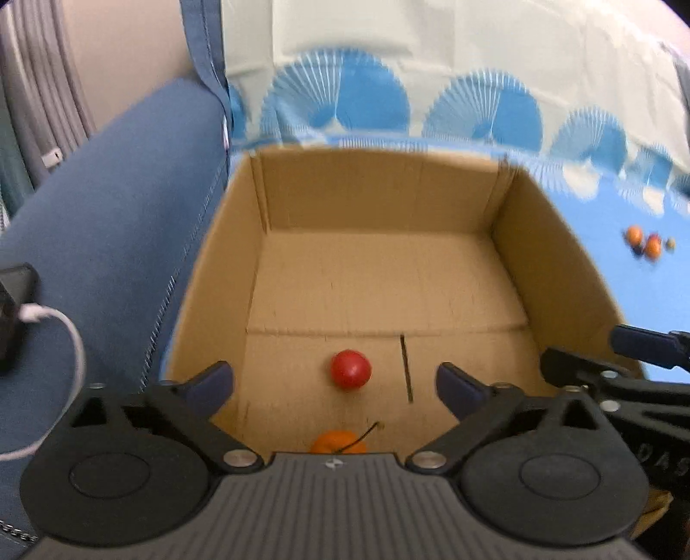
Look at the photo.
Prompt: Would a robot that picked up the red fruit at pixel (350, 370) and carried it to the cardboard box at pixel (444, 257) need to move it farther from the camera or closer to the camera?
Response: Farther.

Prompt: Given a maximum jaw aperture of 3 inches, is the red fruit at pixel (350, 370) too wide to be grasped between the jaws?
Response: No.

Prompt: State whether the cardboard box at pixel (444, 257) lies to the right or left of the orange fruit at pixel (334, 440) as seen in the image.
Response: Right.

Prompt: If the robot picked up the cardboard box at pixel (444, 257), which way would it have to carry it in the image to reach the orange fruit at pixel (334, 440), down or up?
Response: Down.

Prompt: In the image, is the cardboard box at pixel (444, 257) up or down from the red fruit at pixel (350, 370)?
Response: Up.

